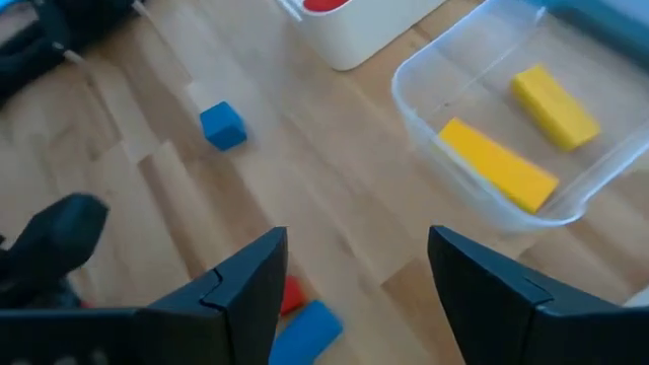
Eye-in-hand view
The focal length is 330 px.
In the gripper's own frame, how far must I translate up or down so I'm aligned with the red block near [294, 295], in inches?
Down: 4.5 in.

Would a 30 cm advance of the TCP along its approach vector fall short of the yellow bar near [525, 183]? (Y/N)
N.

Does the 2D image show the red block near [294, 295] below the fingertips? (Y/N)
Y.

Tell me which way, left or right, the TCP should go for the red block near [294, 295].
Left.

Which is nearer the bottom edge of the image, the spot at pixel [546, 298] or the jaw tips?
The spot at pixel [546, 298].

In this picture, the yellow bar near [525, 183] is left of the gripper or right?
Right.

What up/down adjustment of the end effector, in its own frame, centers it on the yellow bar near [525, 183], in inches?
Down: 1.1 in.

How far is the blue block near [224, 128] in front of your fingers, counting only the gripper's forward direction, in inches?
About 8.1 in.

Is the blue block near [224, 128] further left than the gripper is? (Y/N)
Y.

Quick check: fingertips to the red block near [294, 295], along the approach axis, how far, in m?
About 0.113 m.

